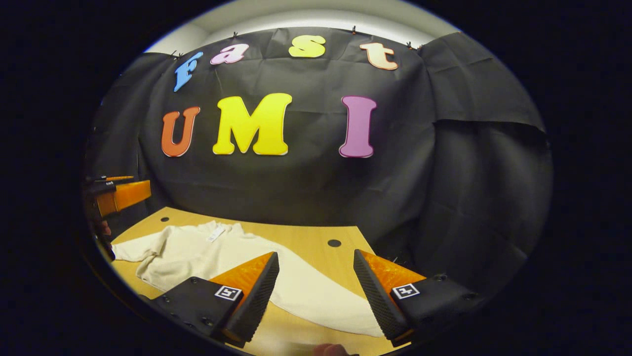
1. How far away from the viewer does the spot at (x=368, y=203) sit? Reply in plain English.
In camera coordinates, the spot at (x=368, y=203) has a depth of 28.2 in.
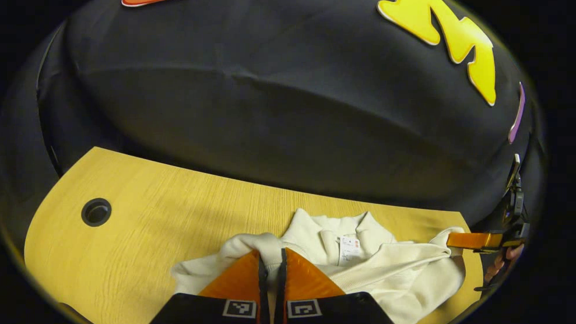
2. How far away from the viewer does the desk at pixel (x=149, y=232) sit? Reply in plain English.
In camera coordinates, the desk at pixel (x=149, y=232) has a depth of 5.6 in.
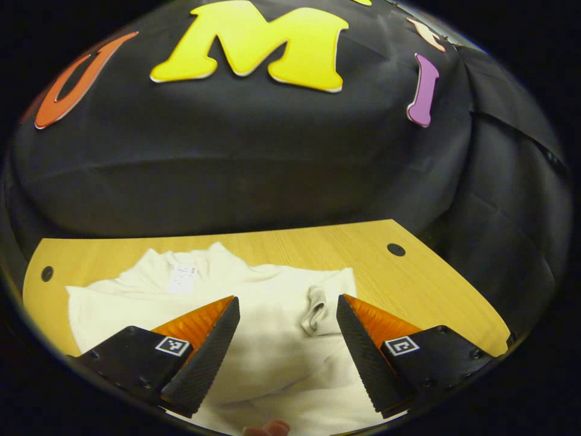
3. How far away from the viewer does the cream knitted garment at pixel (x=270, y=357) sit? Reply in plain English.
In camera coordinates, the cream knitted garment at pixel (x=270, y=357) has a depth of 6.6 in.
